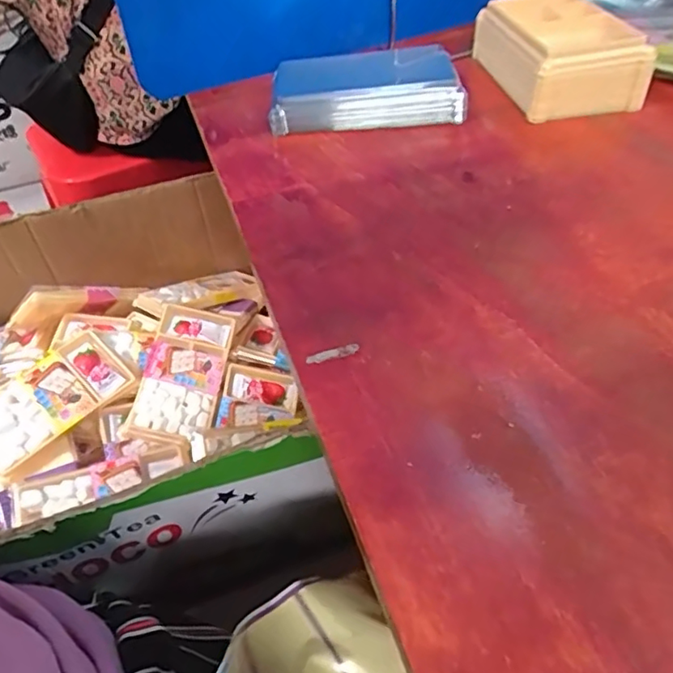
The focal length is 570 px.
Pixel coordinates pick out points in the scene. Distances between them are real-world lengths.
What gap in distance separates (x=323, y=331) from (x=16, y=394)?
0.35m

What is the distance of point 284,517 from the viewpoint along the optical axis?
47.7cm

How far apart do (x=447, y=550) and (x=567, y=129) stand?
1.134 feet

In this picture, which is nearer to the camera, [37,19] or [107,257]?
[107,257]

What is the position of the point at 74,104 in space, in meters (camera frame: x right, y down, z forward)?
(-0.377, -0.334, 0.819)

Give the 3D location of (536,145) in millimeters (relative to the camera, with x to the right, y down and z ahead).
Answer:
(140, -134, 401)

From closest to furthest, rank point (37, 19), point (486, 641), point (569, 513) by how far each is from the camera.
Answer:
point (486, 641)
point (569, 513)
point (37, 19)

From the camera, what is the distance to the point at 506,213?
330mm

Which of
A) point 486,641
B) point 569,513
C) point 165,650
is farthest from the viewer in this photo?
point 165,650

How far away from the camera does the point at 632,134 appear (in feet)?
1.32

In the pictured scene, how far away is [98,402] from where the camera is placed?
495 mm

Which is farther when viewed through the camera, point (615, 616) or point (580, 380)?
point (580, 380)

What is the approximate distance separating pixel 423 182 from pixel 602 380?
0.18 m

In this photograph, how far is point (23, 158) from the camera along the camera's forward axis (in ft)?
3.75

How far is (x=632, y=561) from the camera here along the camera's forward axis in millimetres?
183

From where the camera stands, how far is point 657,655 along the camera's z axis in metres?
0.16

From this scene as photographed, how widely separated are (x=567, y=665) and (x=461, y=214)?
0.776 ft

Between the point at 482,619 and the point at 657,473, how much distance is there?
0.09m

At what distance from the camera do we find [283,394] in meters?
0.54

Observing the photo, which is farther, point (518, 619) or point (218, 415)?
point (218, 415)

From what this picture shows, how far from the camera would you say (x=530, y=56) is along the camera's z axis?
0.42 metres

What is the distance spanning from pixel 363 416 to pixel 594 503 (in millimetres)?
89

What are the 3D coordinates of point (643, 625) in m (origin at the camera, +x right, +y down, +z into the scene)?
(0.091, 0.086, 0.169)
